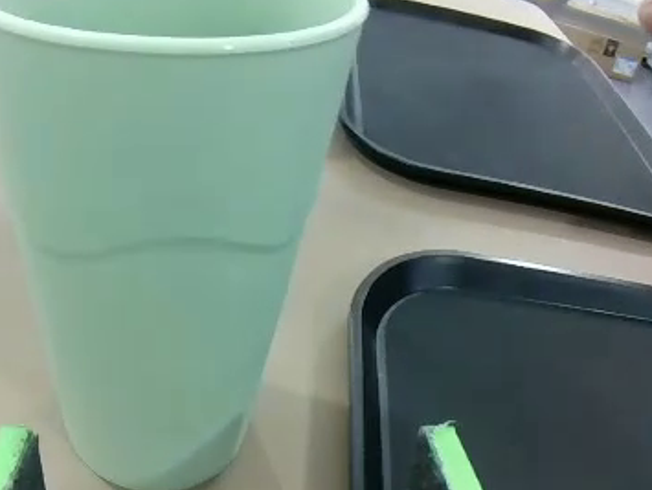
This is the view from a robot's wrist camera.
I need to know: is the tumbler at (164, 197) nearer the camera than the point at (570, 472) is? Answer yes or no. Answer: Yes.
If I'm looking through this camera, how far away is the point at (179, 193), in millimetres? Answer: Its depth is about 124 mm.
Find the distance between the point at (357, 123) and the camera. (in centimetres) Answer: The camera is 43.1 cm from the point at (357, 123).
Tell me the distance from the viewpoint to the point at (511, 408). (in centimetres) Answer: I'd say 26.3 cm.
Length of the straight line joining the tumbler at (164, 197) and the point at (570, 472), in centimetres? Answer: My estimate is 20.1 cm.
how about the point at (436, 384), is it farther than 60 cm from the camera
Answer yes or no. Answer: No.
